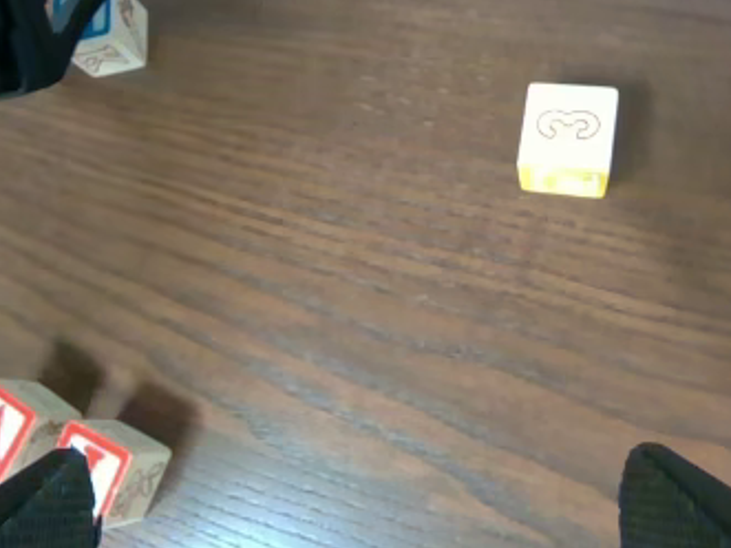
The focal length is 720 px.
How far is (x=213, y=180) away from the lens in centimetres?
30.1

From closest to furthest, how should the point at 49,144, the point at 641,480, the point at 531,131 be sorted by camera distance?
the point at 641,480, the point at 531,131, the point at 49,144

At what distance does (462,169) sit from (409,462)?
0.11 meters

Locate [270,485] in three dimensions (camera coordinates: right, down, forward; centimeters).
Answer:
(-3.5, 7.8, 27.0)

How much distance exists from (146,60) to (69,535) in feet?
0.90

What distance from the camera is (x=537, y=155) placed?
0.788 feet

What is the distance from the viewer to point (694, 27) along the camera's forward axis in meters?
0.27

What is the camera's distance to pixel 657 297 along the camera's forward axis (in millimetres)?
250

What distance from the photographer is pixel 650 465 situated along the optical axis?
0.09 meters

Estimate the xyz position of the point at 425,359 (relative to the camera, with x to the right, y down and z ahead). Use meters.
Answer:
(0.022, 0.031, 0.265)

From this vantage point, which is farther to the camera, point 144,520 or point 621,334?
point 144,520

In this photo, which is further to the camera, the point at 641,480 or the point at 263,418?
the point at 263,418

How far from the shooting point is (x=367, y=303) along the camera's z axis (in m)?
0.27

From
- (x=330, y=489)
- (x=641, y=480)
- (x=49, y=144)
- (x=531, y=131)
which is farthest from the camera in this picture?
(x=49, y=144)

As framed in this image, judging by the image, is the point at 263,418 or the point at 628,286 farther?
the point at 263,418

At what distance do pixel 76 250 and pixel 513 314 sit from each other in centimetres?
18.9

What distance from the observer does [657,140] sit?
260 millimetres

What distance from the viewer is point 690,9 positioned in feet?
0.87

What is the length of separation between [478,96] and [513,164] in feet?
0.10

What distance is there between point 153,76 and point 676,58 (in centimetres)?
21.9

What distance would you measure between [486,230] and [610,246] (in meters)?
0.04

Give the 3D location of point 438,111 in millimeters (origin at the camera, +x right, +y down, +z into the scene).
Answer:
(29, -65, 283)

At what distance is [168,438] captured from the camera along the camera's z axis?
11.16 inches
